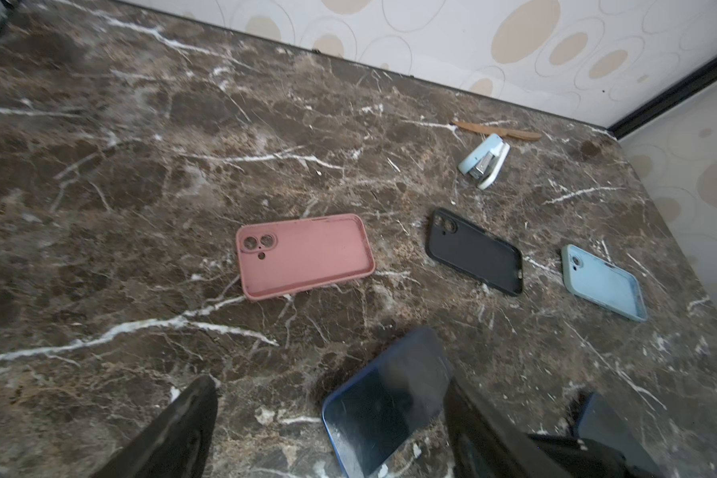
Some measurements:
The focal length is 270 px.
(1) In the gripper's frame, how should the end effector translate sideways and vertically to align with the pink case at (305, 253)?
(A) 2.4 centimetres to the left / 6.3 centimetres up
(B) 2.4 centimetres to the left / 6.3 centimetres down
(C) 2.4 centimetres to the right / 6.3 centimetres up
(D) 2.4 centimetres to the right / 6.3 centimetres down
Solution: B
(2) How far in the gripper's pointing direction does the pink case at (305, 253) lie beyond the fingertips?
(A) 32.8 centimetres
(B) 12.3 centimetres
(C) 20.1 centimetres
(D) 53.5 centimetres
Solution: C
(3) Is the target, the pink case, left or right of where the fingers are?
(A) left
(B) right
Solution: A
